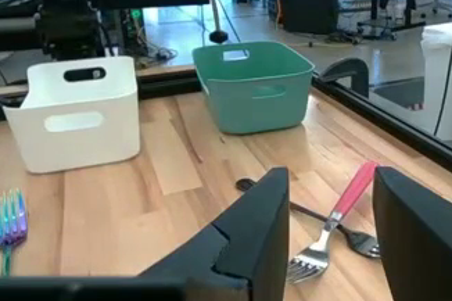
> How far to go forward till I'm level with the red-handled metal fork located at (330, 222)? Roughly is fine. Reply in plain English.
Ignoring sideways offset, the red-handled metal fork located at (330, 222) is ahead of the fingertips along the gripper's pointing direction by 0.24 metres.
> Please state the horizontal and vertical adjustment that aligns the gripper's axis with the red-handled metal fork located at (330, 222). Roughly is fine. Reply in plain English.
The in-plane displacement from the gripper axis to the red-handled metal fork located at (330, 222) amounts to 0.02 metres to the right and 0.18 metres down.
